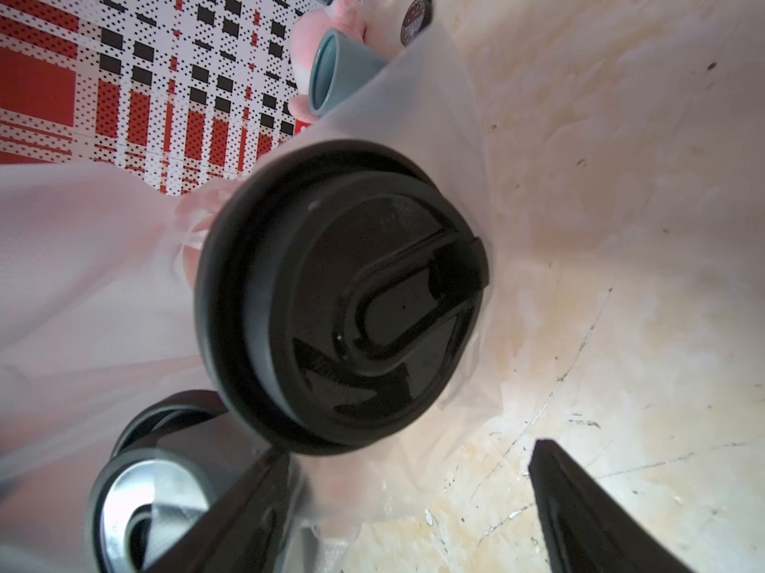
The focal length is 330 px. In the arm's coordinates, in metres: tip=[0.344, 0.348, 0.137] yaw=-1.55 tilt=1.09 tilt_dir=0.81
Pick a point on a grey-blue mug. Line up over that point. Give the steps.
Grey-blue mug: pixel (337, 76)
Where the gripper would land: (606, 424)
Gap right in the picture ~ -0.165 m
Gap up in the picture ~ 0.272 m
Picture right, in the arm's axes = (cos(yaw), sin(yaw)) = (cos(-1.55), sin(-1.55)) = (0.021, -1.000)
Picture up, in the arm's axes = (-sin(yaw), cos(yaw)) = (1.000, 0.021)
Move = gap right * picture right + gap up * picture up = -0.165 * (0.021, -1.000) + 0.272 * (1.000, 0.021) = (0.269, 0.171) m
Target = tip + move = (0.344, 0.348) + (0.269, 0.171) = (0.613, 0.519) m
Distance to move = sqrt(0.269**2 + 0.171**2) = 0.319 m
Already lined up (within 0.02 m)? 0.319 >= 0.02, so no
